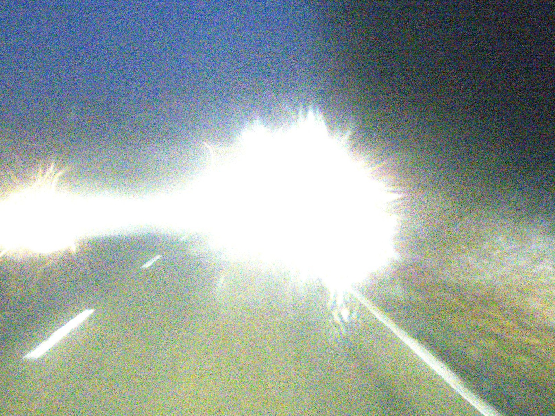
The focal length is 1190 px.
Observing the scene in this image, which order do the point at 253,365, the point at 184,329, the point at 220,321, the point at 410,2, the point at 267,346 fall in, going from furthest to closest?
1. the point at 410,2
2. the point at 220,321
3. the point at 184,329
4. the point at 267,346
5. the point at 253,365

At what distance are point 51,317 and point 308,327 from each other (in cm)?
306

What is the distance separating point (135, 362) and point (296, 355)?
1521 millimetres

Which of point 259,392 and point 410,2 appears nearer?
point 259,392

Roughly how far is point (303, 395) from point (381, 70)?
3859 cm

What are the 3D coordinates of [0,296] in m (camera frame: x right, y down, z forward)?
(-3.91, 1.24, 16.72)

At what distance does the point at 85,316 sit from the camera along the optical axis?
1376 centimetres

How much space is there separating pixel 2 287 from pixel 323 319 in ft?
20.4

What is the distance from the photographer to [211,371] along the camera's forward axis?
991cm

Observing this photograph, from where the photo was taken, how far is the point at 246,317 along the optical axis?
13979 millimetres

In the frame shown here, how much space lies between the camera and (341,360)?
10.6 m

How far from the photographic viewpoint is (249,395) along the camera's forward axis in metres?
8.68

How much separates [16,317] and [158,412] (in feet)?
20.5

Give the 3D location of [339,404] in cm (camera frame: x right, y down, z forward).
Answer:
(45, 140, 853)

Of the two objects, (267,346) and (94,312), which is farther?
(94,312)

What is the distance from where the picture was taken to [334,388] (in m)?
9.19

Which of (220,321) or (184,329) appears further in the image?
(220,321)

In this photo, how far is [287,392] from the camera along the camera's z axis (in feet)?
29.7

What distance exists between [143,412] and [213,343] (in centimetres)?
338

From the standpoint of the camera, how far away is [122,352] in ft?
36.6

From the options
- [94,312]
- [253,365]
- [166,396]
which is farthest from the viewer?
[94,312]

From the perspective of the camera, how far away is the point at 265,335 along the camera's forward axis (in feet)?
40.0

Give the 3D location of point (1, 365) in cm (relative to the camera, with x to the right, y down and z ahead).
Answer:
(-235, 134, 1011)
